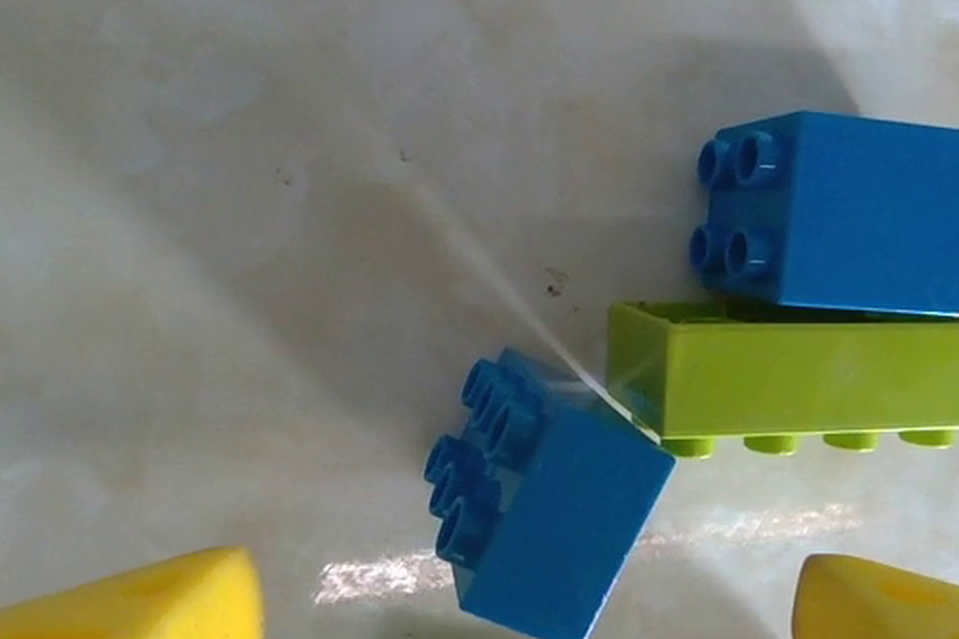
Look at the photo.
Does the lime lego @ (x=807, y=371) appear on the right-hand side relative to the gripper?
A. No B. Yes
B
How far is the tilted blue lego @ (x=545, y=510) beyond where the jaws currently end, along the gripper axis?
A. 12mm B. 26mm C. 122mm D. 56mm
A
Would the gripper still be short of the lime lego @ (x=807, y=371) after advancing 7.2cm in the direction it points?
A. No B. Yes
A
